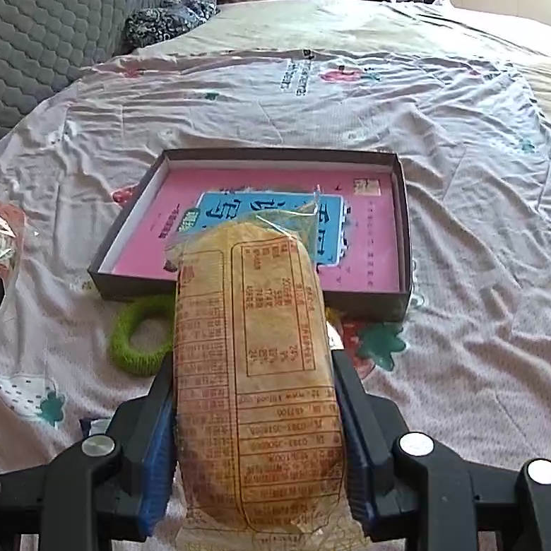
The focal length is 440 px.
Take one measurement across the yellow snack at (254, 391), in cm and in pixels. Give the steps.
Real span ≈ 3.6 cm
Edges: (176, 392), (333, 390)
Apparent span = √((333 - 176)² + (392 - 390)²) = 157 px
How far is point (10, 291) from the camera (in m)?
0.192
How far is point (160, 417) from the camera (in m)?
0.087
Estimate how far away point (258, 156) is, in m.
0.550
